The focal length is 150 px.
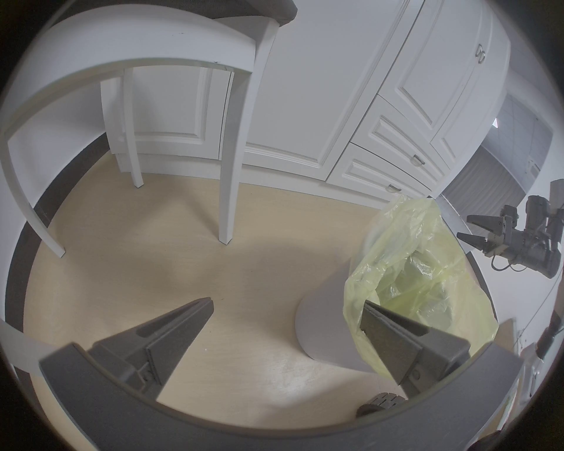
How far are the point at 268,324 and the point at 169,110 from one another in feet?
1.92

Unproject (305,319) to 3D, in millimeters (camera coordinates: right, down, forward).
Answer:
(43, 172, 252)

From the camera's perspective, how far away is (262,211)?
48.9 centimetres

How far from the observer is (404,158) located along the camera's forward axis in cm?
51.3

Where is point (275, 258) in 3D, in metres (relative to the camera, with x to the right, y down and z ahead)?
(-0.017, 0.085, 0.394)

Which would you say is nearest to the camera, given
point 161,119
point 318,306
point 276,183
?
point 318,306

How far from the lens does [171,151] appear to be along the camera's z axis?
0.38 m

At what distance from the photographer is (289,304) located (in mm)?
326

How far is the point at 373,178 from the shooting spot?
0.59 metres

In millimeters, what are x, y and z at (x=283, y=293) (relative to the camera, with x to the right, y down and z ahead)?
(4, 159, 339)

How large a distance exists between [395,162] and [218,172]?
0.70 m

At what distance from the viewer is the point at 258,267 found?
14.21 inches

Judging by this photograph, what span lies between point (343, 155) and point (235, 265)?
0.50 m

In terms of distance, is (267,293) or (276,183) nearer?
(267,293)

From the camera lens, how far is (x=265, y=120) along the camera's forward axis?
373 millimetres

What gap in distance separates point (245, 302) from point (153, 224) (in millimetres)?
313

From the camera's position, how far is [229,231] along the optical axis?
34.4 cm

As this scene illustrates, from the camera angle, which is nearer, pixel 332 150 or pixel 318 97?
pixel 318 97

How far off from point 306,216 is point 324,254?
0.15m

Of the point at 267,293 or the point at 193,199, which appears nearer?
the point at 267,293

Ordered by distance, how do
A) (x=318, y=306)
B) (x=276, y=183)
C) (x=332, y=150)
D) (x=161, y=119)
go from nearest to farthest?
(x=318, y=306) < (x=161, y=119) < (x=332, y=150) < (x=276, y=183)

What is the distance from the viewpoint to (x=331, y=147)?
0.47 m

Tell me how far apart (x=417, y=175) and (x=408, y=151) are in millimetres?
212
